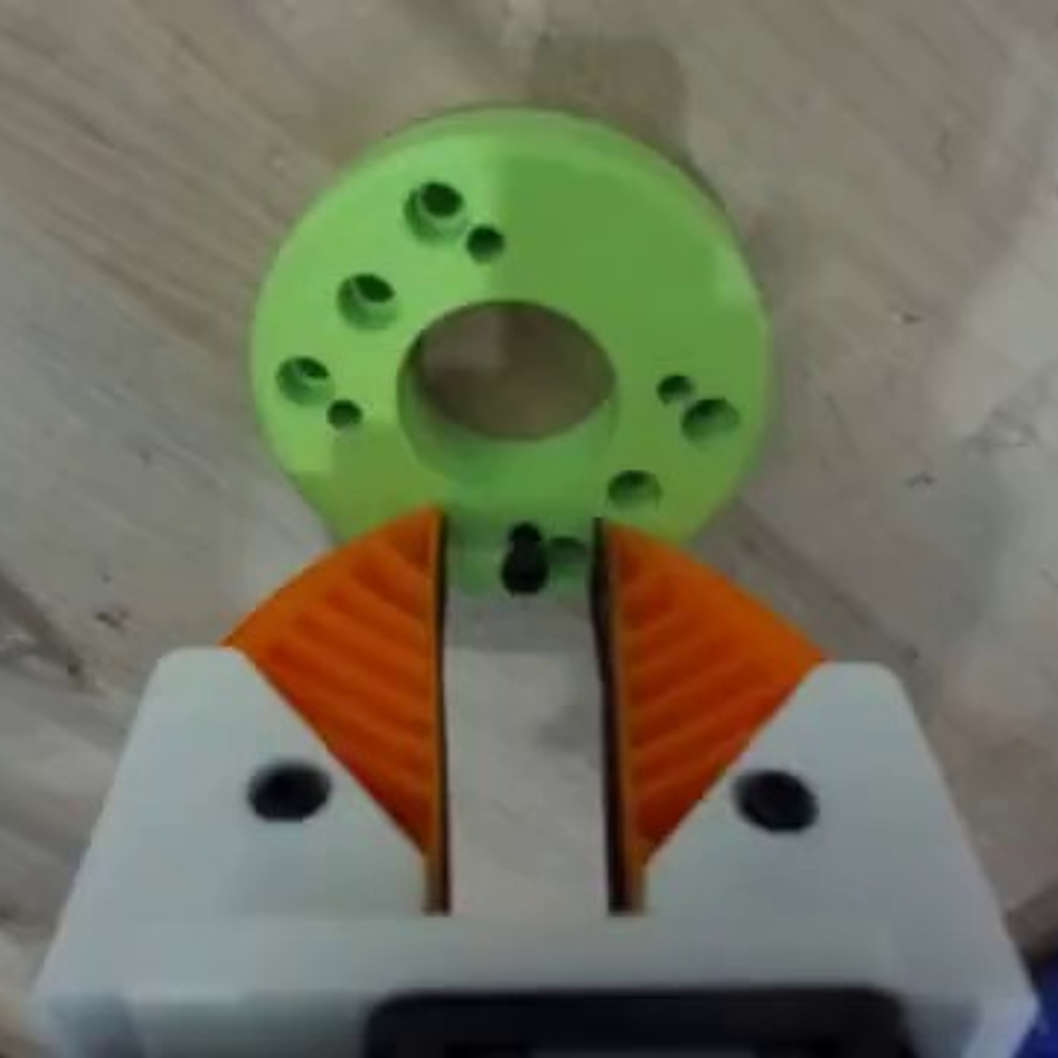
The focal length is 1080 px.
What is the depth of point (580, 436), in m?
0.185
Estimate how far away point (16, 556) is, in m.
0.233
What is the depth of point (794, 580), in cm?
22.1
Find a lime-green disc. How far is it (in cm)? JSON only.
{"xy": [506, 204], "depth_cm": 16.2}
